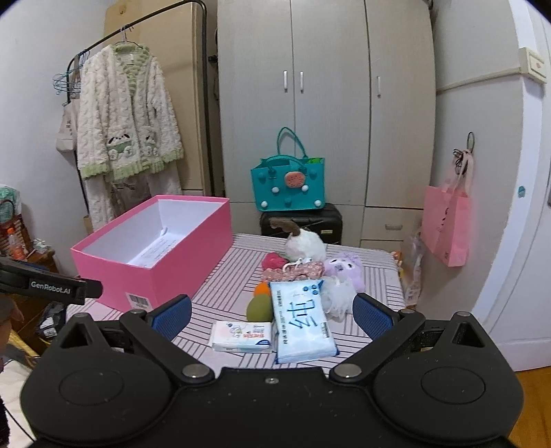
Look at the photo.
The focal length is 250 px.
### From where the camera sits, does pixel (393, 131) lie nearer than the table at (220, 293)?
No.

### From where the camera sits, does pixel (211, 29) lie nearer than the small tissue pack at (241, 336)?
No.

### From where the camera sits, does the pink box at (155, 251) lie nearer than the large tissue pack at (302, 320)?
No.

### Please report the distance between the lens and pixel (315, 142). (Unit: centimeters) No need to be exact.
Around 111 cm.

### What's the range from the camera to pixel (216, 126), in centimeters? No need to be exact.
Around 120 cm.

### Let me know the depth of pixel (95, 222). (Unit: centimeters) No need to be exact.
Around 96 cm.

